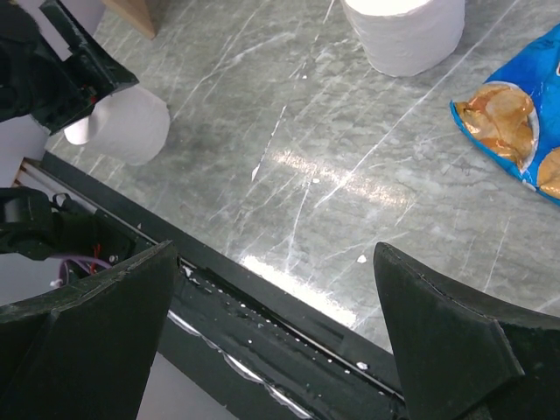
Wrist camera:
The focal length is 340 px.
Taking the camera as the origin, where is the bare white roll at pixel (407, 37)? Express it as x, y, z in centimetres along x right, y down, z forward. (11.5, -16.3, 32.4)
